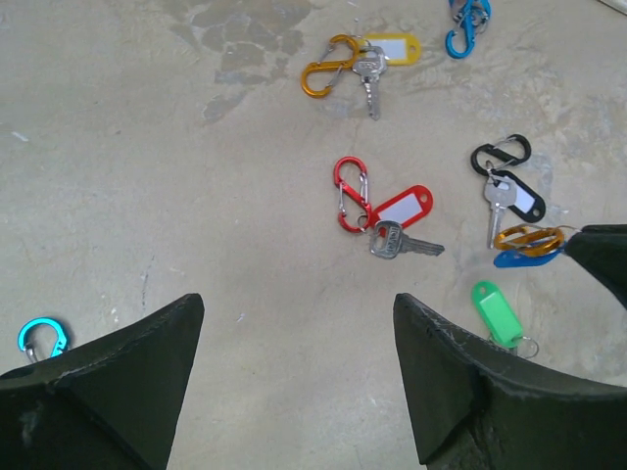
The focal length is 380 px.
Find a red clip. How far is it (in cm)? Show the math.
Position in the image: (360, 198)
Endpoints: (348, 156), (356, 232)
Apparent size = √((356 - 348)² + (232 - 156)²) = 76 px
Actual size ≈ 5.1 cm
Depth = focal length × actual size / apparent size = 380 × 5.1 / 76 = 25.5 cm
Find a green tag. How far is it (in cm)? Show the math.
Position in the image: (497, 313)
Endpoints: (479, 283), (515, 346)
Apparent size = √((515 - 479)² + (346 - 283)²) = 73 px
Actual size ≈ 4.9 cm
Depth = focal length × actual size / apparent size = 380 × 4.9 / 73 = 25.5 cm
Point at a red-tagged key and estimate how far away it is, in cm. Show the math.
Position in the image: (412, 205)
Endpoints: (394, 198), (409, 224)
Apparent size = √((409 - 394)² + (224 - 198)²) = 30 px
Actual size ≈ 2.1 cm
Depth = focal length × actual size / apparent size = 380 × 2.1 / 30 = 26.6 cm
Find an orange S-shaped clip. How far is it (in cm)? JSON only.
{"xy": [336, 66], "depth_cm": 26.0}
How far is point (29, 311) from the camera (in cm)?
21.1
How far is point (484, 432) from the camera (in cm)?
7.0
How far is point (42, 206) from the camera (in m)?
0.22
